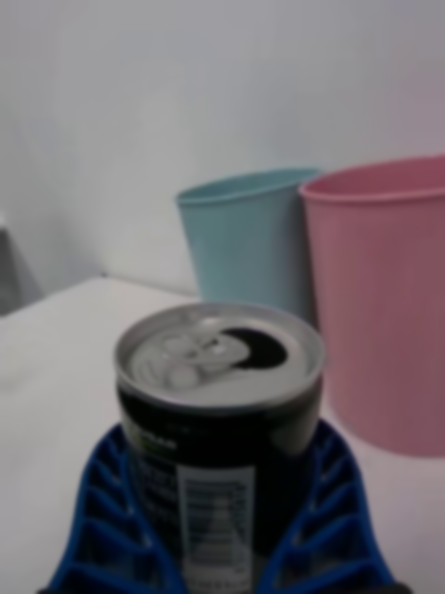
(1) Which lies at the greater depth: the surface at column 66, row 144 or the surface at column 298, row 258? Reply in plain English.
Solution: Ranking the surface at column 66, row 144 and the surface at column 298, row 258 by depth, the farther comes out as the surface at column 66, row 144.
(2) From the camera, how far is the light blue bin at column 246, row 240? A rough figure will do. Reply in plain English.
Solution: Seen from the camera, the light blue bin at column 246, row 240 lies at a depth of 0.35 m.
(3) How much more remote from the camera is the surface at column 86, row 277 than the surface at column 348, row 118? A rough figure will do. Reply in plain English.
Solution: The offset in depth of the surface at column 86, row 277 relative to the surface at column 348, row 118 is 0.67 m.
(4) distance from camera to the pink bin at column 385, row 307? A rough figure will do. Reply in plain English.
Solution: The camera's distance to the pink bin at column 385, row 307 comes out to 0.26 m.
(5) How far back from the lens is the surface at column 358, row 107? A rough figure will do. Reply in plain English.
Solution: The camera's distance to the surface at column 358, row 107 comes out to 0.37 m.
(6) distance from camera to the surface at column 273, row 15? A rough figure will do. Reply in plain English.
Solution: Seen from the camera, the surface at column 273, row 15 lies at a depth of 0.39 m.
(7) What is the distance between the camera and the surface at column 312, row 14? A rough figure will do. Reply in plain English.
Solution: Along the camera's viewing axis, the surface at column 312, row 14 is 0.36 m out.
